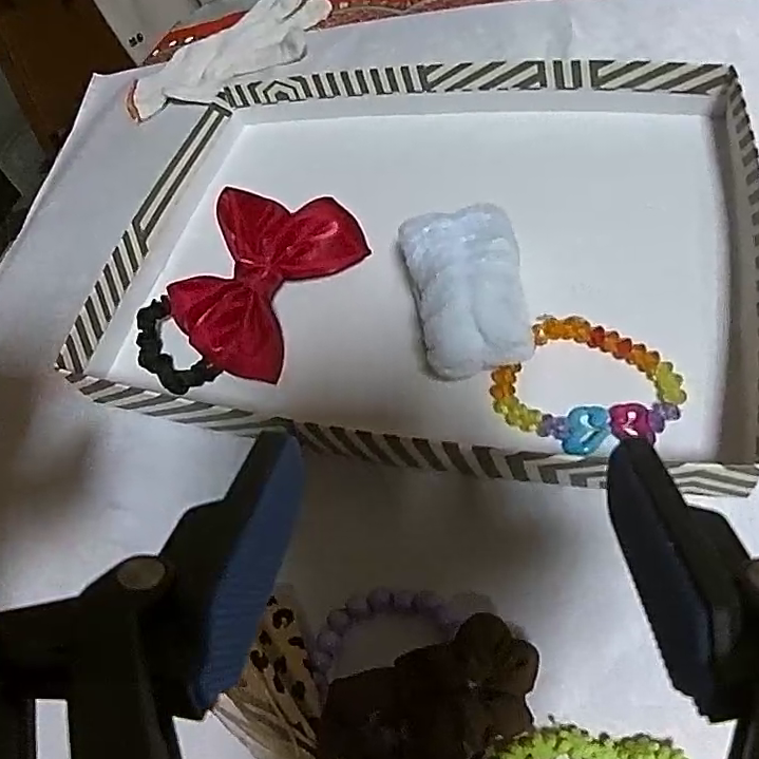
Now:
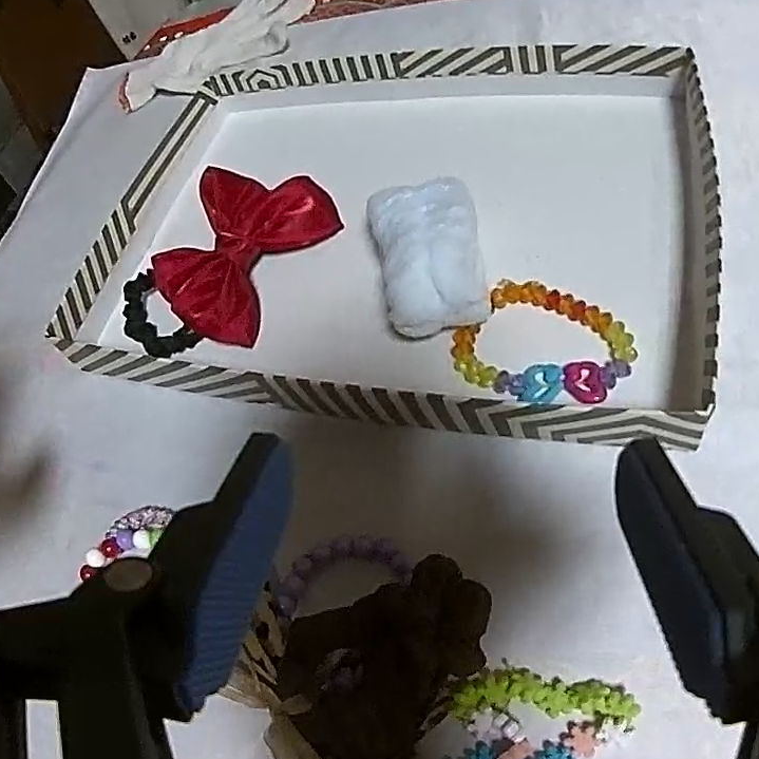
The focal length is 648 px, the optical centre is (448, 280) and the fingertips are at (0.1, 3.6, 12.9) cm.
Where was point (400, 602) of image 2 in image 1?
[449, 665]
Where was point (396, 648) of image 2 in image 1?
[444, 711]
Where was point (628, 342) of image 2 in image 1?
[676, 383]
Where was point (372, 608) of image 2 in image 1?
[418, 671]
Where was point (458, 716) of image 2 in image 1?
out of view
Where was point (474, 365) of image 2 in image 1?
[516, 408]
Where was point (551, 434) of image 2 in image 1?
[599, 483]
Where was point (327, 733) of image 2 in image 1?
out of view
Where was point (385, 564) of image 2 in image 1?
[428, 620]
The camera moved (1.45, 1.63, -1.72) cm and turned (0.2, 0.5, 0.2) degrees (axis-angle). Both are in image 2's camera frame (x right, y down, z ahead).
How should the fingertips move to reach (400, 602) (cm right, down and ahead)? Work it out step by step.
Same point in image 1: (449, 665)
Lens distortion: too large to triangulate
Depth by eye ≈ 20.3 cm
Right of the camera ≈ -1.6 cm
Down from the camera ≈ 11.1 cm
From the fingertips = (right, down, depth) - fingertips = (-1.6, 11.1, 20.3) - (0.1, 3.6, 12.9) = (-1.7, 7.5, 7.4) cm
Between the fingers? no
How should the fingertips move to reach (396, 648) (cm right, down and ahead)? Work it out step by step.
Same point in image 1: (444, 711)
Lens distortion: too large to triangulate
Depth by eye ≈ 19.4 cm
Right of the camera ≈ -1.8 cm
Down from the camera ≈ 12.5 cm
From the fingertips = (right, down, depth) - fingertips = (-1.8, 12.5, 19.4) - (0.1, 3.6, 12.9) = (-1.9, 8.9, 6.5) cm
Between the fingers? no
